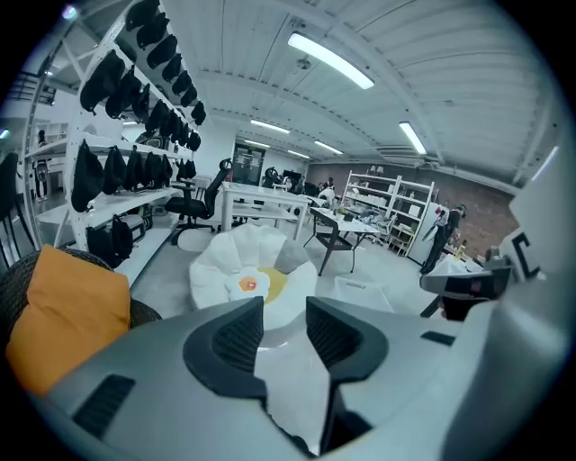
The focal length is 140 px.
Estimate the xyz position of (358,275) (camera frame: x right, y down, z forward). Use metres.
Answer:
(0.981, 0.611, 1.698)

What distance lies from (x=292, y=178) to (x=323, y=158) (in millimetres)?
1774

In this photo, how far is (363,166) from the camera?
4.62 metres

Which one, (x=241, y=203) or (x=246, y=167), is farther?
(x=246, y=167)

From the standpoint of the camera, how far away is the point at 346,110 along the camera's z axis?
2379 mm

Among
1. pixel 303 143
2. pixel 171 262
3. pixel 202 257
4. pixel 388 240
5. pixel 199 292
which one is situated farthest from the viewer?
pixel 303 143

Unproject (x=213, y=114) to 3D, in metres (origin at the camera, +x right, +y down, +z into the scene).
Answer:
(-2.411, -3.815, 3.333)

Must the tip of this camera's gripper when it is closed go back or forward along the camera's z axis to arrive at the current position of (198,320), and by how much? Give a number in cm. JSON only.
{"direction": "back", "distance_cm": 4.6}

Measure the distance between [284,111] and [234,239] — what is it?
13.326 ft

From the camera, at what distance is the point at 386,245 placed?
3.22 m

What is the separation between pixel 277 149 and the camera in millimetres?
5079

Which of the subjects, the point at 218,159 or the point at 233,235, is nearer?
the point at 233,235

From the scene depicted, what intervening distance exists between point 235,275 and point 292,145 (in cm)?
580.6

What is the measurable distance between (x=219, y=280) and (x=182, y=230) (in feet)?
3.70

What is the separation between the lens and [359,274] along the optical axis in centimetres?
173.0

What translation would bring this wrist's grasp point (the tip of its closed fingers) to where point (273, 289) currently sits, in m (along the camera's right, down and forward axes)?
(-0.108, 0.364, 0.809)

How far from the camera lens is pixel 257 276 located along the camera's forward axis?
95.0 centimetres

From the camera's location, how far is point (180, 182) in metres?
1.38

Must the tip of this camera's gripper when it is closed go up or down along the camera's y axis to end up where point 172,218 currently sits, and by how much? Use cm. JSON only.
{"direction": "up", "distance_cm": 23.3}

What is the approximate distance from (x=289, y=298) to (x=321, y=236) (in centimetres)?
116.7

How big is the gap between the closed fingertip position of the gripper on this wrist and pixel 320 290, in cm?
134.4

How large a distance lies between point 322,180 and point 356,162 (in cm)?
160.5

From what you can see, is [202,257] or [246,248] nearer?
[202,257]

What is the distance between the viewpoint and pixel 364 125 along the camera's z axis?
2734 mm

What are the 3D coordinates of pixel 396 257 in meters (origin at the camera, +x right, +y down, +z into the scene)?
(2.562, 0.640, 2.663)

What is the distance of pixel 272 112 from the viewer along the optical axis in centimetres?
327.9

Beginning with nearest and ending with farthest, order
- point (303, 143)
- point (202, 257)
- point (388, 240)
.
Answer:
point (202, 257) → point (388, 240) → point (303, 143)
